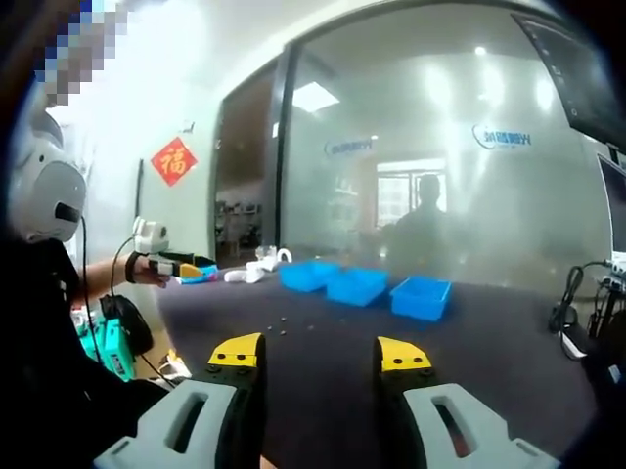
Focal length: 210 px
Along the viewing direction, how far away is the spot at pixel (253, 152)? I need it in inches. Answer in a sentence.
The camera is separated from the spot at pixel (253, 152) by 52.4 in.
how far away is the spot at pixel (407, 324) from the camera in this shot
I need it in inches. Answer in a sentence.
The distance from the camera to the spot at pixel (407, 324) is 14.0 in.
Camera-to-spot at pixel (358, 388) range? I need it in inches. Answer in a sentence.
The spot at pixel (358, 388) appears at a camera distance of 7.9 in.
